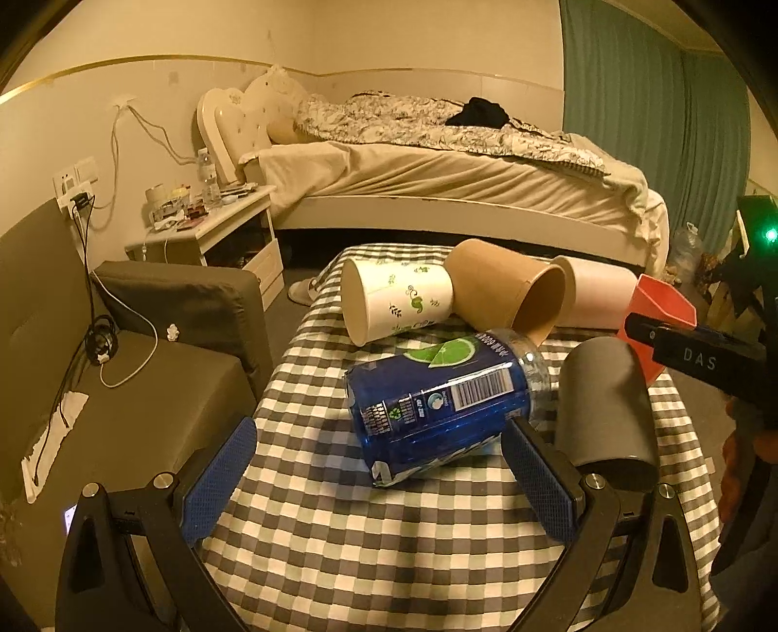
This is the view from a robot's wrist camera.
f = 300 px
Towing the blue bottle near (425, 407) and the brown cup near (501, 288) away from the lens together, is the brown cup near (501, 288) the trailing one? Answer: no
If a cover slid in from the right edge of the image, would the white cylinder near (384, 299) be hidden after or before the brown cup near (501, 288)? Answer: after
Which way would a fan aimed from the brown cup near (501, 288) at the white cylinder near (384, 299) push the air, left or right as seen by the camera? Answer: left
